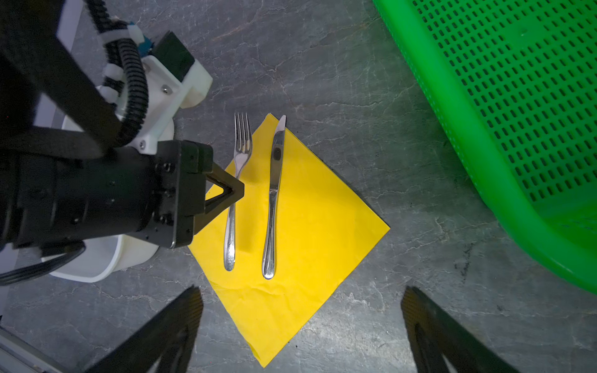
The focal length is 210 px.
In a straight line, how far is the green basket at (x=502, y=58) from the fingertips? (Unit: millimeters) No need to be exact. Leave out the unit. 277
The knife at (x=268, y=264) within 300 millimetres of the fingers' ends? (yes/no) yes
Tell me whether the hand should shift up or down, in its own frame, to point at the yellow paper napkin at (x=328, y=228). down
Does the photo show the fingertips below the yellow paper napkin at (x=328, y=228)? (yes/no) yes
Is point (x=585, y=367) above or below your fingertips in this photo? below
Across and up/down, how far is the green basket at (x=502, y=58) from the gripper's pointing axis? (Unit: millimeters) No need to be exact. right by 199; up by 94
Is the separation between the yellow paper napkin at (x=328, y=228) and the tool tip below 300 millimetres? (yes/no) yes
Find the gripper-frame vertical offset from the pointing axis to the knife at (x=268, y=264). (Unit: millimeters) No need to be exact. down by 108
